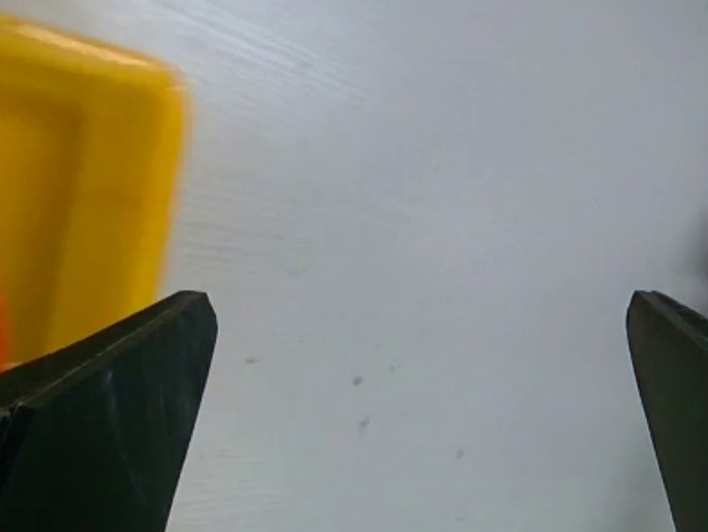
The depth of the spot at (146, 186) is 10.1 in.
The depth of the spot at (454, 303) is 17.3 in.
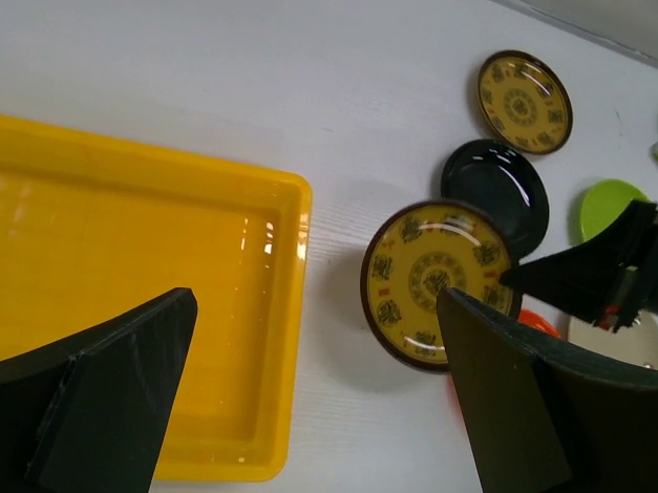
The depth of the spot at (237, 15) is 17.7 in.
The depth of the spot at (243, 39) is 17.5 in.
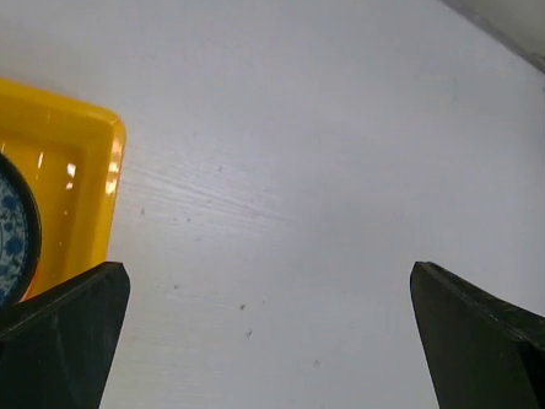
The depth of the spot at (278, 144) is 20.4 in.
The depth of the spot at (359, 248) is 22.0 in.
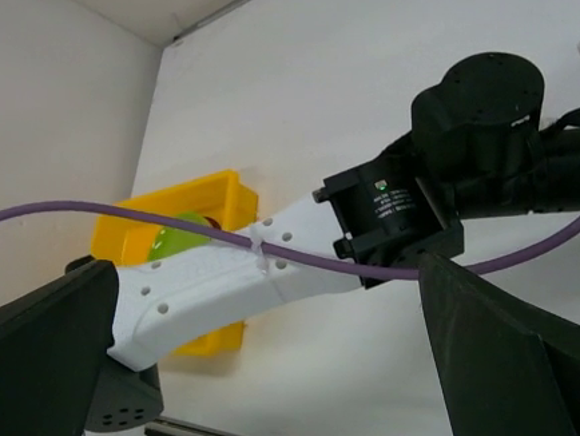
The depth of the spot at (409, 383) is 20.4 in.
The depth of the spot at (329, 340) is 23.5 in.
